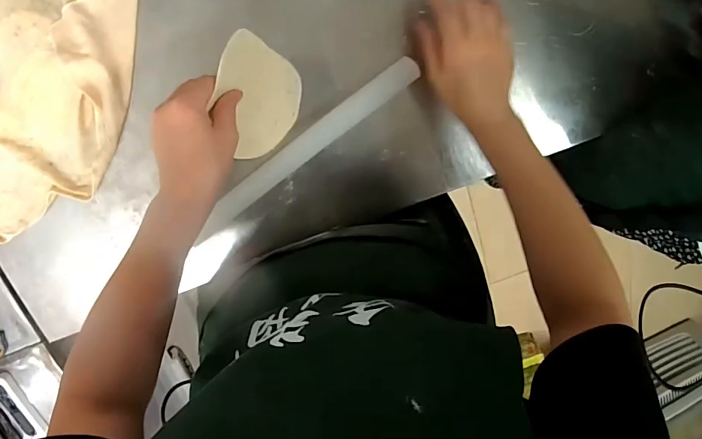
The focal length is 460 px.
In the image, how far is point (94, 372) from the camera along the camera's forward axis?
11.53 inches

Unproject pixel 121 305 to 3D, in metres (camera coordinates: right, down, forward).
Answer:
(-0.171, 0.063, 0.312)

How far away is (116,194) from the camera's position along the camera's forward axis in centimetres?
49.9

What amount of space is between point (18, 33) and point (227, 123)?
0.287m

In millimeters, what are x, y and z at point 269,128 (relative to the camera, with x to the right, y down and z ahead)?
(-81, -96, 476)

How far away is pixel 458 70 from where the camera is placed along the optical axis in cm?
39.7

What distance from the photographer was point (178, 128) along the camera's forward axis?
0.342 m

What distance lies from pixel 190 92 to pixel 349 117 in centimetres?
18.7

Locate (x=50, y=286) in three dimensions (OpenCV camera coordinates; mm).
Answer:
(-406, 83, 528)

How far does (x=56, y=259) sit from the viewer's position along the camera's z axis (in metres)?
0.518

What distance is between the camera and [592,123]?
21.03 inches

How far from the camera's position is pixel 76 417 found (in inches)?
11.11

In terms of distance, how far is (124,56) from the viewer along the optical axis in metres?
0.448

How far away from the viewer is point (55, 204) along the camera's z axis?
49.2 cm
